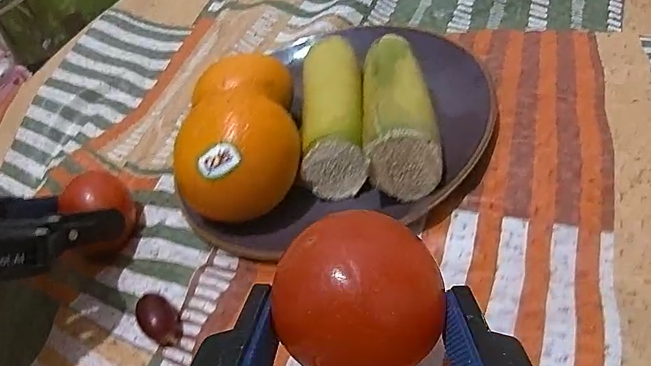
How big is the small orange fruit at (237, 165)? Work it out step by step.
True size ~ 6.2 cm
Edge pixels: (237, 91), (237, 222)
Apparent size = 222 - 91 = 131 px
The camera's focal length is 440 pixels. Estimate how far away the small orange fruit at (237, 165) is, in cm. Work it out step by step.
Distance from the camera = focal length * true size / apparent size = 440 * 6.2 / 131 = 20.8 cm
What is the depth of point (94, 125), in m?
0.342
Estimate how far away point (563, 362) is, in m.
0.137
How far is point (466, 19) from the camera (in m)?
0.345
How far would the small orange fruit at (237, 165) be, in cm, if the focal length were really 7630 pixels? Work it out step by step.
Distance from the camera = focal length * true size / apparent size = 7630 * 6.2 / 131 = 361.1 cm
